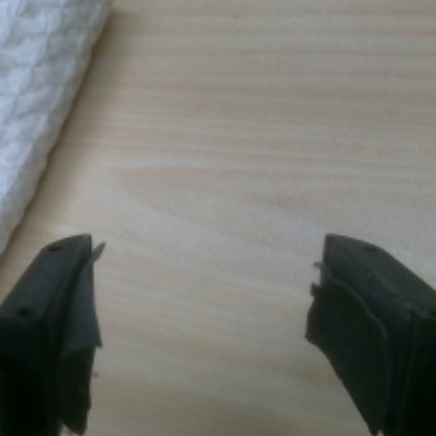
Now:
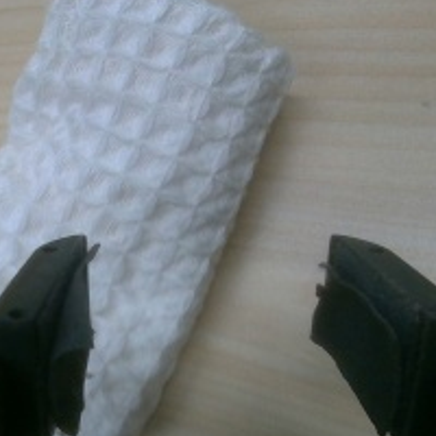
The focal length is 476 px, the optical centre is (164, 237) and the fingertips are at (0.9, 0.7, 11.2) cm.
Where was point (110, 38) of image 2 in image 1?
out of view
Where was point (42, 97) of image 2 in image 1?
out of view
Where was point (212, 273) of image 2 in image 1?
[42, 160]
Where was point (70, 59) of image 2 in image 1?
out of view
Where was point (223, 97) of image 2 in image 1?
out of view
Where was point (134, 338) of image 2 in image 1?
out of view
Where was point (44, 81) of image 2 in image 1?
out of view
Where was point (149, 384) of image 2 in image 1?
out of view
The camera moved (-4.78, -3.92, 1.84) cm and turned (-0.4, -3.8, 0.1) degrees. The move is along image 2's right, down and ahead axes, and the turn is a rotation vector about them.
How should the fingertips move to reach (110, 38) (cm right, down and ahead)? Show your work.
Match in image 1: out of view, so can't triangulate
Depth by eye ≈ 15.3 cm
Right of the camera = (x - centre x) * depth / focal length = (110 - 164) * 15.3 / 476 = -1.7 cm
Down from the camera = (y - centre y) * depth / focal length = (38 - 237) * 15.3 / 476 = -6.4 cm
From the fingertips = (right, down, depth) - fingertips = (-1.7, -6.4, 15.3) - (0.9, 0.7, 11.2) = (-2.6, -7.1, 4.1) cm
Between the fingers? no
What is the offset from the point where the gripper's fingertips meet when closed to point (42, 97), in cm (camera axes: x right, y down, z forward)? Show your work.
Match in image 1: out of view, so can't triangulate
Depth by eye ≈ 16.5 cm
Right of the camera = (x - centre x) * depth / focal length = (42 - 164) * 16.5 / 476 = -4.2 cm
Down from the camera = (y - centre y) * depth / focal length = (97 - 237) * 16.5 / 476 = -4.9 cm
From the fingertips = (right, down, depth) - fingertips = (-4.2, -4.9, 16.5) - (0.9, 0.7, 11.2) = (-5.1, -5.6, 5.3) cm
Between the fingers? no
